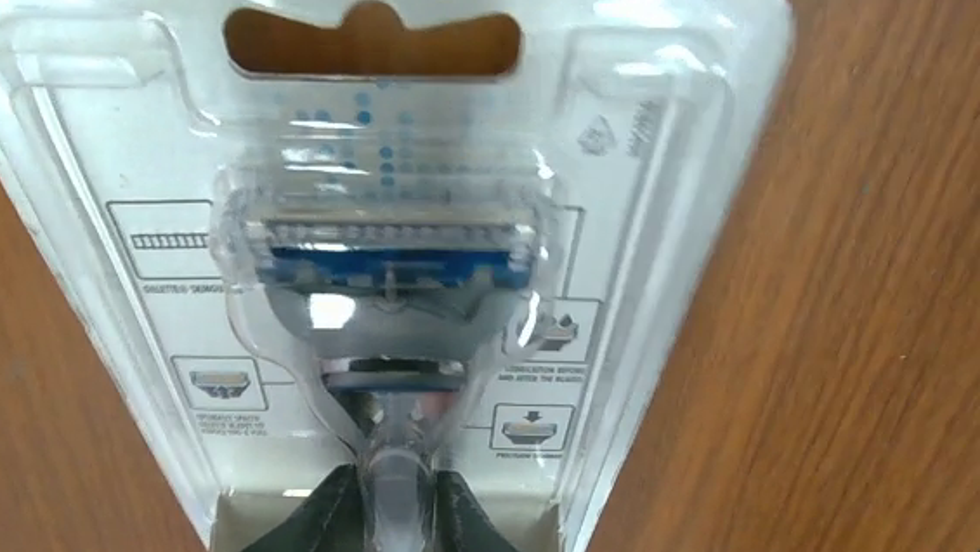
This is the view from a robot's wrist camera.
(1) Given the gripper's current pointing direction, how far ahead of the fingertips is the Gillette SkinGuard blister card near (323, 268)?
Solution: The approach depth from the fingertips to the Gillette SkinGuard blister card near (323, 268) is about 1.4 centimetres.
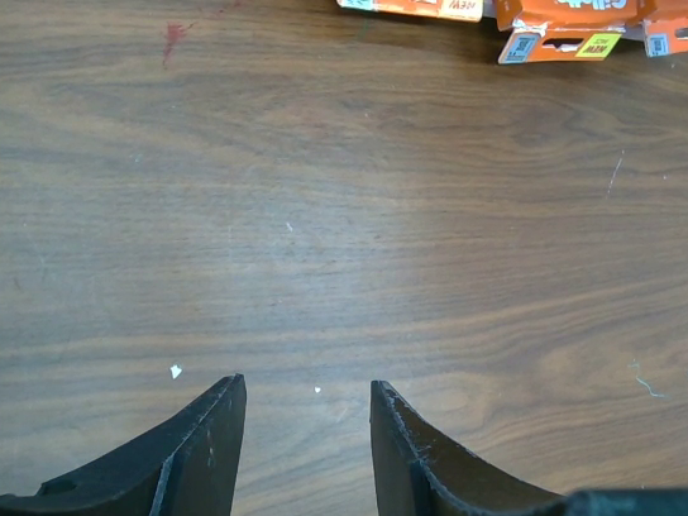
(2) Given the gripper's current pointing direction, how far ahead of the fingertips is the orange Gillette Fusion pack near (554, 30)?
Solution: The approach depth from the fingertips to the orange Gillette Fusion pack near (554, 30) is about 26.4 centimetres.
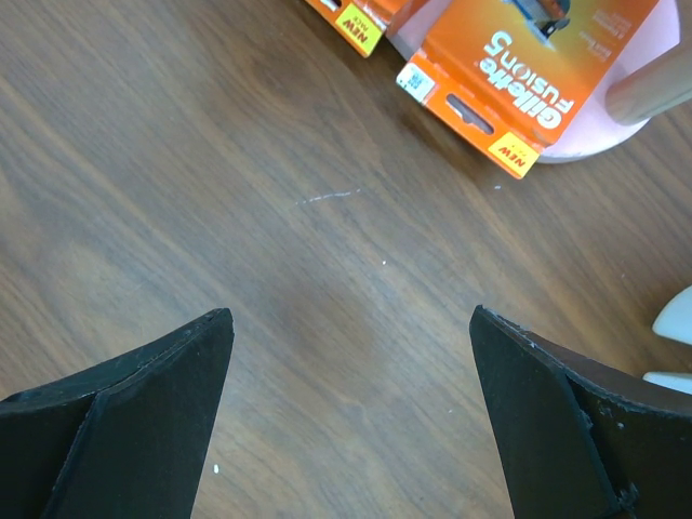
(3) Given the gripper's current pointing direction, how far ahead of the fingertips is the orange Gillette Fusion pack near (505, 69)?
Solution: The approach depth from the fingertips to the orange Gillette Fusion pack near (505, 69) is about 16.9 centimetres.
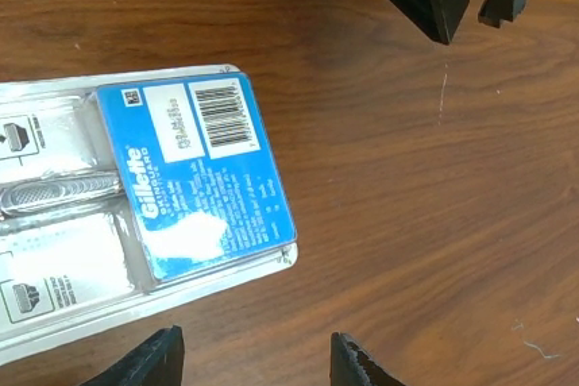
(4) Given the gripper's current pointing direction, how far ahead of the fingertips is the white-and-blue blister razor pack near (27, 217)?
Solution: The approach depth from the fingertips to the white-and-blue blister razor pack near (27, 217) is about 6.5 centimetres.
